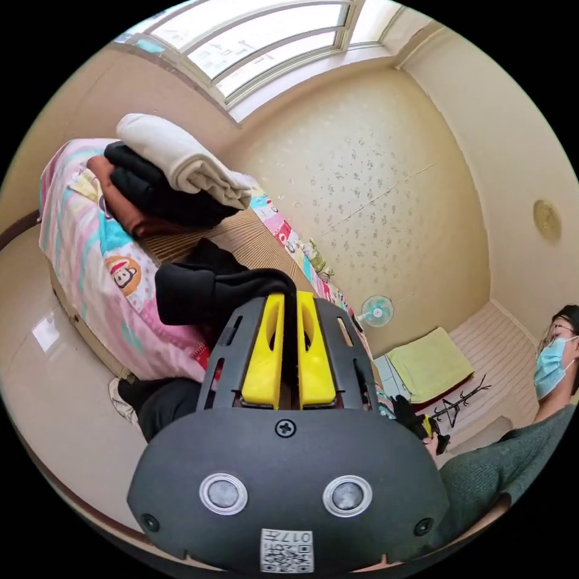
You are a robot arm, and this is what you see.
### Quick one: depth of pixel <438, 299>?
1.85 m

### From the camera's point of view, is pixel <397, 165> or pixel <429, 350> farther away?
Pixel <429, 350>

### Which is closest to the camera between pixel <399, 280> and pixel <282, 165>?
Pixel <282, 165>

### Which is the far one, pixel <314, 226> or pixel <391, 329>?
Pixel <391, 329>

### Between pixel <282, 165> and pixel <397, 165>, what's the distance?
1.20 m

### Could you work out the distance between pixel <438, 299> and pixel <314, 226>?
1.98 m

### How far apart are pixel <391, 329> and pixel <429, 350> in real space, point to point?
0.70 m

